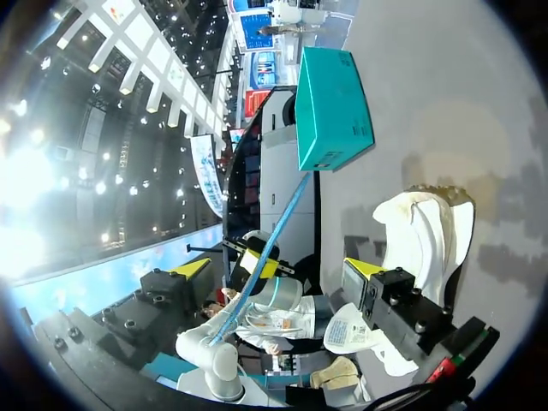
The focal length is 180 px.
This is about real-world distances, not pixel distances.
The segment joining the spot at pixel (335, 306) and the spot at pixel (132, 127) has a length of 6.1 m.
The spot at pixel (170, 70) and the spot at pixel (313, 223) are 6.6 m apart.
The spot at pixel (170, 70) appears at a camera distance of 4.3 m.
